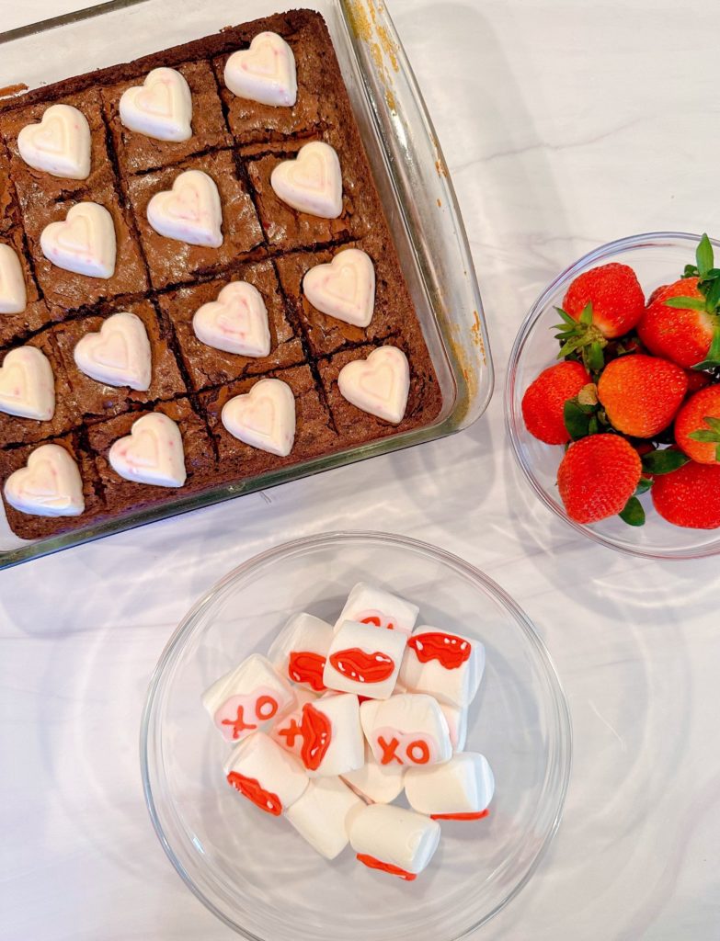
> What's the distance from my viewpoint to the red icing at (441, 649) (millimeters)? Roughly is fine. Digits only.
436
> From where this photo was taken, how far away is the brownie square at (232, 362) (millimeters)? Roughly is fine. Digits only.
418
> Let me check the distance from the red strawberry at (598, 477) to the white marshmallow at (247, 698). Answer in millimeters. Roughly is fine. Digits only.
185
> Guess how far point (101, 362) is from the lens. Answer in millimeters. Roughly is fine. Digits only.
407
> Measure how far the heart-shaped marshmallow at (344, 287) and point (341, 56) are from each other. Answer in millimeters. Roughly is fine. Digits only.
119
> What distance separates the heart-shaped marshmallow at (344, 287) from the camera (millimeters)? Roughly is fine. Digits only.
410
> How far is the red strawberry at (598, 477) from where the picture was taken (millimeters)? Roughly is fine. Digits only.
387
